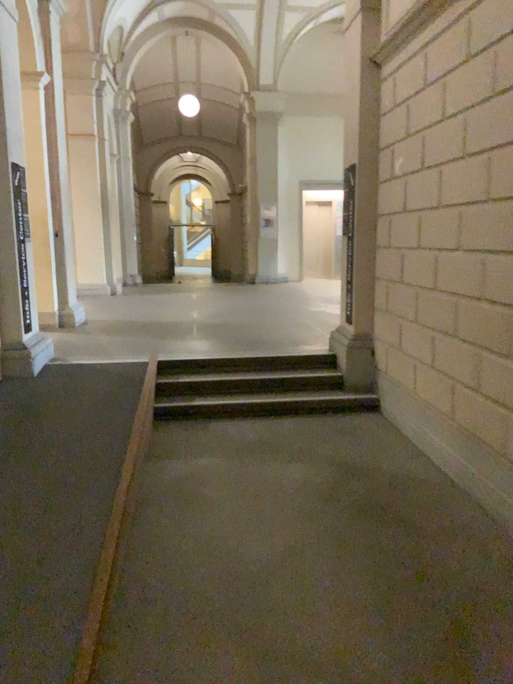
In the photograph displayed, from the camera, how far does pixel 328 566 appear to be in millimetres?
2760

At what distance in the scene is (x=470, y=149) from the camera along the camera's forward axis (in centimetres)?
335

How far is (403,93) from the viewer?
4.39m

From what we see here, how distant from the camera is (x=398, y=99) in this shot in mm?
4523

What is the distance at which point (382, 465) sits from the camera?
3990 millimetres

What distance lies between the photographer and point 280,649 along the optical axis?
7.30 feet

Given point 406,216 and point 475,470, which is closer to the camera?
point 475,470

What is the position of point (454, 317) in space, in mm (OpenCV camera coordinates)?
(1278, -106, 3670)

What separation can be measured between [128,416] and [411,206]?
8.66 ft

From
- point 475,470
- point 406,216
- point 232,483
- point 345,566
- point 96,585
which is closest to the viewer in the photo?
point 96,585

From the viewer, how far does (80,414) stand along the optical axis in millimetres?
4246

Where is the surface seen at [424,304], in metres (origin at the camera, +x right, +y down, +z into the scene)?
(1.23, -0.22, 4.13)

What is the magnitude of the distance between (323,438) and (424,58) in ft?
9.45

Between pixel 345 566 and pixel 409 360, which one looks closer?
pixel 345 566

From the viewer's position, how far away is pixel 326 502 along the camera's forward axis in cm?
342

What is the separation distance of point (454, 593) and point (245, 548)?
3.33 feet

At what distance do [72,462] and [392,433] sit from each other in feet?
8.44

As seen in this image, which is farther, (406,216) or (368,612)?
(406,216)

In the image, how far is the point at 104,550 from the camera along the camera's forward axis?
2.69 metres

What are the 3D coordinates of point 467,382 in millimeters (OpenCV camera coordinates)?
(1315, 295, 3539)

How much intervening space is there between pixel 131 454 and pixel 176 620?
1.42 metres

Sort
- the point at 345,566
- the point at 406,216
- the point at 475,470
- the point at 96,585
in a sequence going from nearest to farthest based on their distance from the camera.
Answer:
the point at 96,585 < the point at 345,566 < the point at 475,470 < the point at 406,216

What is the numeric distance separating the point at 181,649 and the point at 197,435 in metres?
2.45
